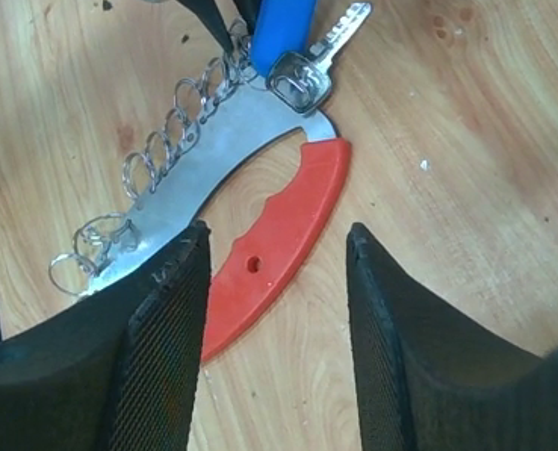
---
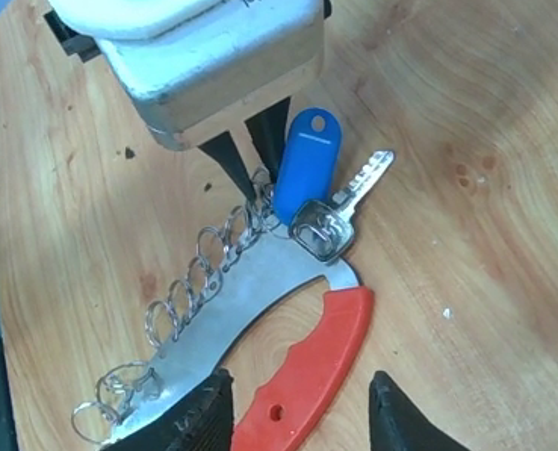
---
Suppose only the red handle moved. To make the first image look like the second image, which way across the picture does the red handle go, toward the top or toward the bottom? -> toward the bottom
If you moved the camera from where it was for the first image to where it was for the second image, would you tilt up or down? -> up
